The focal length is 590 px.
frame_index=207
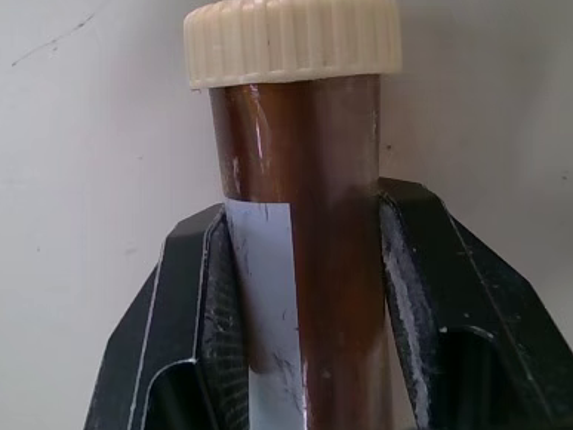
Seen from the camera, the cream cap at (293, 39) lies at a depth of 8 cm.
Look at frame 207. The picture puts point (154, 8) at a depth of 10 cm.
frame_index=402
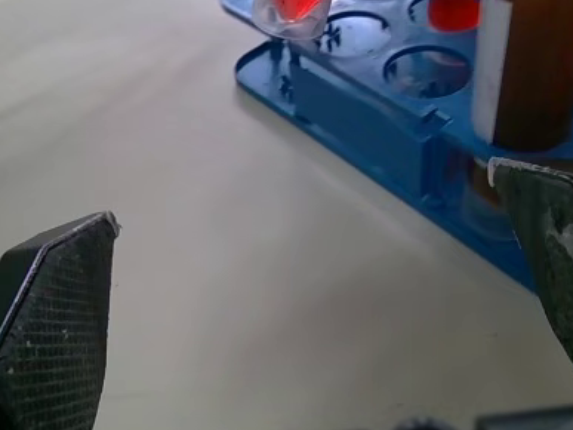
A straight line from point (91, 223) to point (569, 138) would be 14 cm long.
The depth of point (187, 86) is 27 cm.
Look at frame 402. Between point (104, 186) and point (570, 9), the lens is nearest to point (570, 9).
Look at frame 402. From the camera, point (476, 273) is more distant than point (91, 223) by 10 cm.
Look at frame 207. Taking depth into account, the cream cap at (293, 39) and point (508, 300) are 4 cm apart.
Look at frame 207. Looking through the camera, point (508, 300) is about 7 cm away.
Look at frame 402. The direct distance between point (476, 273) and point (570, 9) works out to 9 cm.
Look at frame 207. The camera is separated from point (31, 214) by 12 cm.
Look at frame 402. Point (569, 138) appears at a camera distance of 17 cm.
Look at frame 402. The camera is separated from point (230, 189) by 23 cm.
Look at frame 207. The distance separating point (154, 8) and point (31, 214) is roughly 5 cm.
